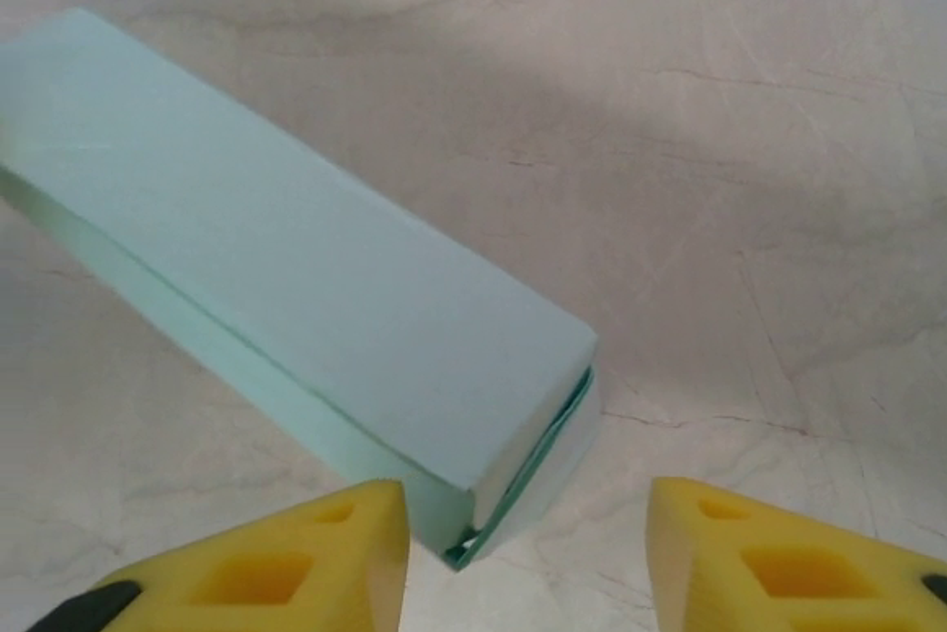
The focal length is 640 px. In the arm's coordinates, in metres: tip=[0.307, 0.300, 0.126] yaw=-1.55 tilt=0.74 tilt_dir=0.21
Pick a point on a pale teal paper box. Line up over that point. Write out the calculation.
Pale teal paper box: at (412, 364)
Where the gripper would land: (586, 473)
Offset right in the image ≈ -0.022 m
Offset up in the image ≈ 0.023 m
Image right, in the arm's axes = (cos(yaw), sin(yaw)) = (cos(-1.55), sin(-1.55)) = (0.021, -1.000)
Image up, in the arm's axes = (-sin(yaw), cos(yaw)) = (1.000, 0.021)
Move = offset right · image right + offset up · image up = -0.022 · (0.021, -1.000) + 0.023 · (1.000, 0.021) = (0.023, 0.022) m
Goal = tip + move = (0.307, 0.300) + (0.023, 0.022) = (0.330, 0.322) m
Length of the move = √(0.023² + 0.022²) = 0.032 m
Lined up before the move (within 0.02 m)? 0.032 ≥ 0.02, so no
